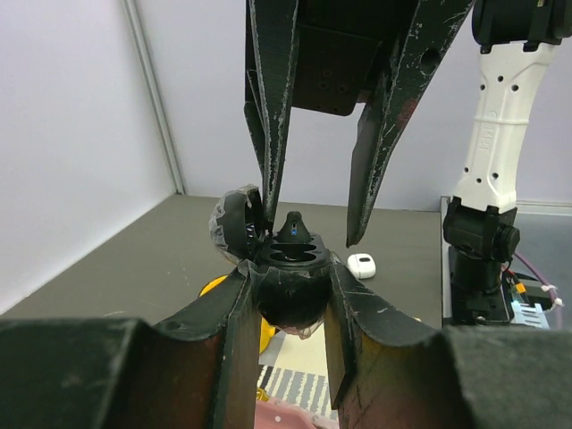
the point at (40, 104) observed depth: 26.0 inches.
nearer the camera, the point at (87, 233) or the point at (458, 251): The point at (458, 251).
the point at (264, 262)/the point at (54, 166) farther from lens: The point at (54, 166).
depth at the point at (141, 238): 31.1 inches.
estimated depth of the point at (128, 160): 34.3 inches.
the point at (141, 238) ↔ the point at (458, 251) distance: 25.5 inches.
